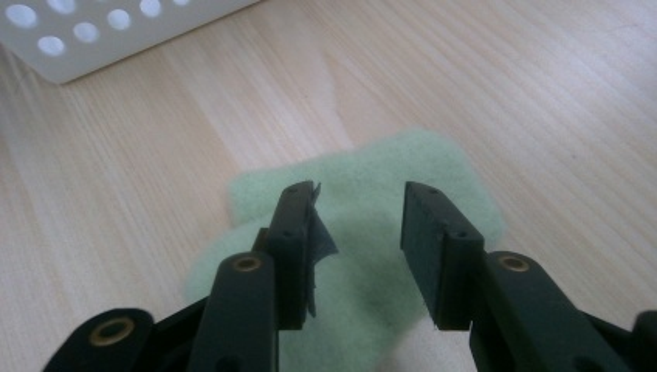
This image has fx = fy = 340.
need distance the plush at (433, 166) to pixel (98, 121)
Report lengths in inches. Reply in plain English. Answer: The straight-line distance between the plush at (433, 166) and pixel (98, 121) is 6.2 in.
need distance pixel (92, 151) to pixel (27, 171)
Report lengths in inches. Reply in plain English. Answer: The straight-line distance between pixel (92, 151) and pixel (27, 171) is 1.1 in.
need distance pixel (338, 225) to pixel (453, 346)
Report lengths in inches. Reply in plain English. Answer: The straight-line distance between pixel (338, 225) and pixel (453, 346) is 2.4 in.
